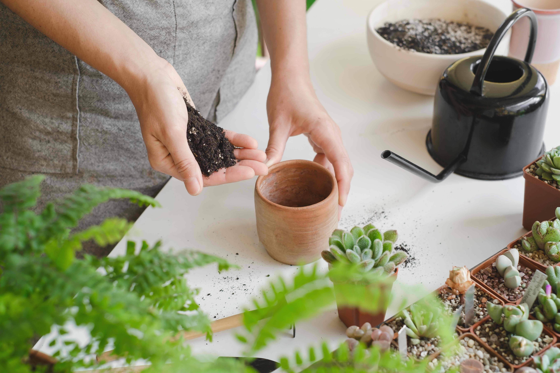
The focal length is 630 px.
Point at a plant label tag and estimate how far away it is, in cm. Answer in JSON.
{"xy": [533, 288], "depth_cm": 55.4}
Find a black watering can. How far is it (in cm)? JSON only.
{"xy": [487, 113], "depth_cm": 72.6}
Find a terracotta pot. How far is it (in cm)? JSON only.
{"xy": [296, 211], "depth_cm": 62.8}
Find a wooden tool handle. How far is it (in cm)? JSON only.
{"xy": [193, 334], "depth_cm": 59.9}
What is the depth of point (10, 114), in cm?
80.4
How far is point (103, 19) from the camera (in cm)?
68.4
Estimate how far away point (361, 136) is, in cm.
87.5
